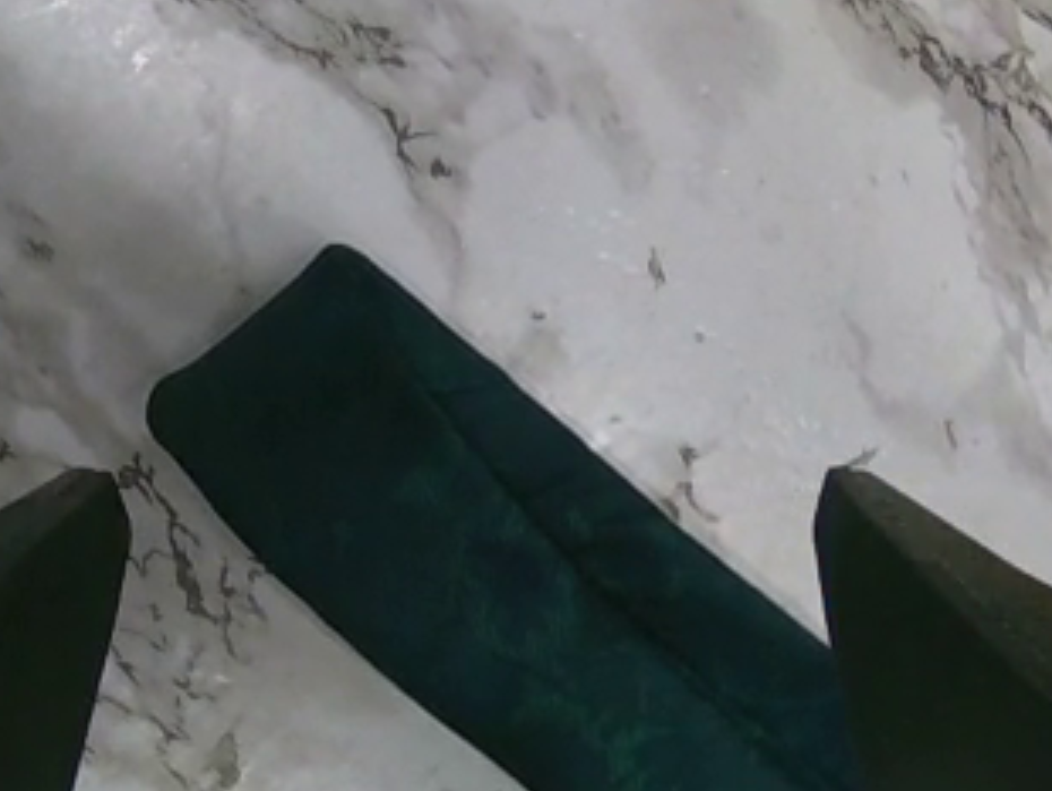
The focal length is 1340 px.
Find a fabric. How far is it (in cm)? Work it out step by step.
Position in the image: (395, 476)
Endpoints: (508, 770), (697, 548)
Apparent size = sqrt((697 - 508)**2 + (770 - 548)**2) = 292 px
Physical size ~ 4.9 cm
Distance from the camera = focal length * physical size / apparent size = 1340 * 4.9 / 292 = 22.5 cm
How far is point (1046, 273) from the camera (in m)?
0.25
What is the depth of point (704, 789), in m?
0.23
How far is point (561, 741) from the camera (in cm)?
22.5
